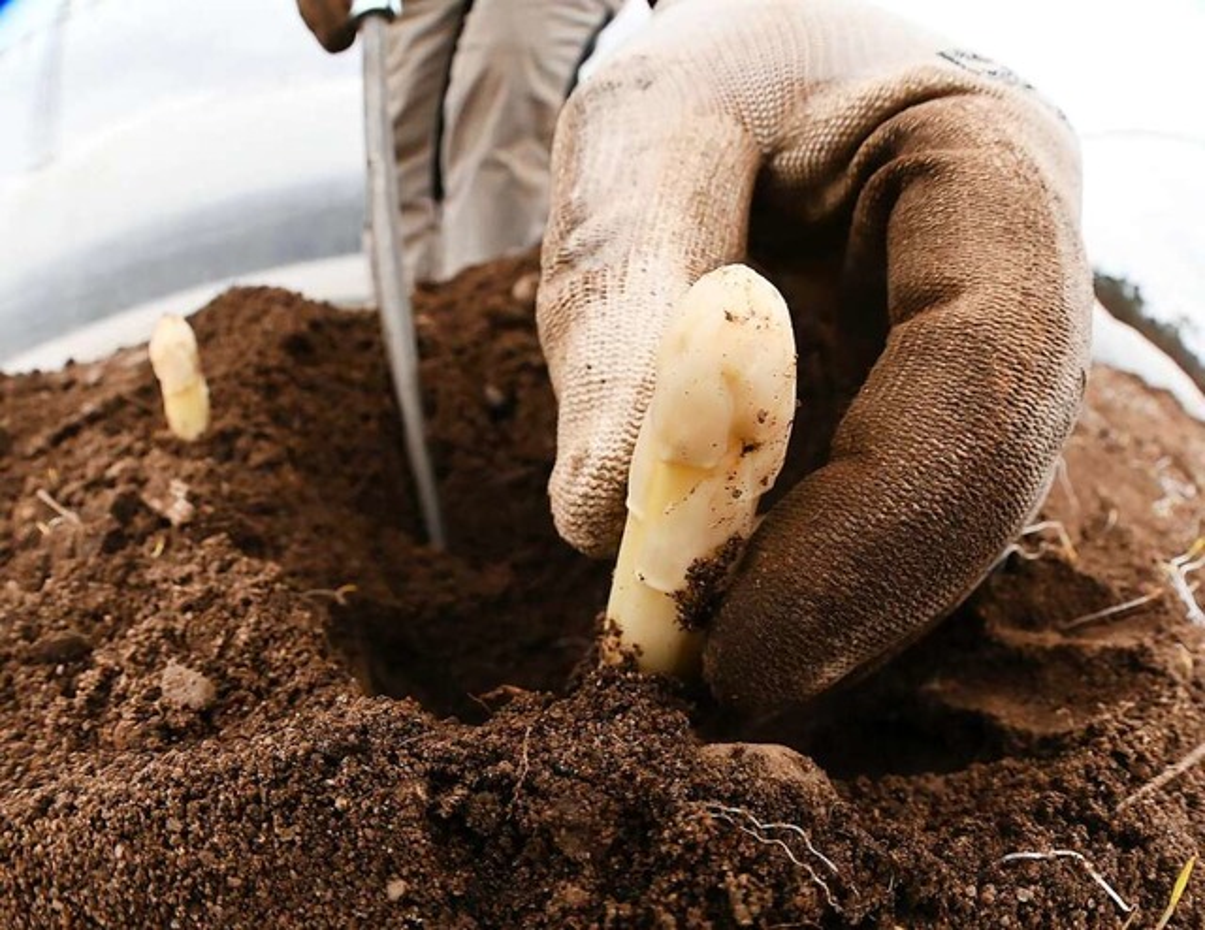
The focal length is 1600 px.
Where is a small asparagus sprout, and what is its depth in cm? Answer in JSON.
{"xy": [701, 465], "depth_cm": 25.1}
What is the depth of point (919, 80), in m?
0.315
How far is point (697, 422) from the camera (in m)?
0.244
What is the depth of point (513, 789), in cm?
24.5
